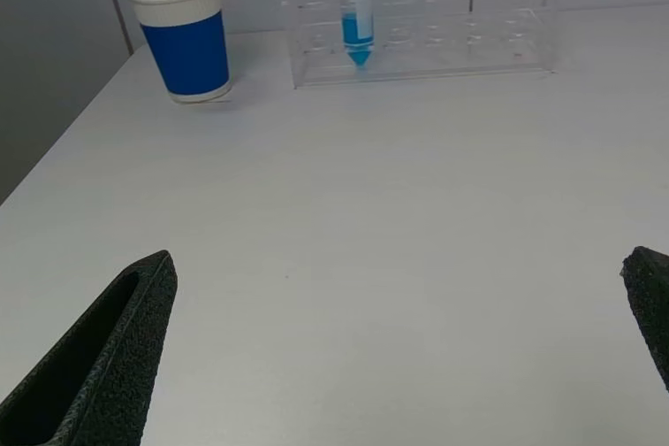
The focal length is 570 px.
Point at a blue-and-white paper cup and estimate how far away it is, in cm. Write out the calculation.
Position in the image: (180, 19)
Edge pixels: (149, 43), (223, 35)
Span in the image = √((223 - 149)² + (43 - 35)²) = 74 px
True span ≈ 6.3 cm
Depth = focal length · true span / span in the image = 570 · 6.3 / 74 = 48.5 cm
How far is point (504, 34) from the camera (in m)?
0.56
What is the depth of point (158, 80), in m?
0.57
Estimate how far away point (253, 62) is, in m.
0.58
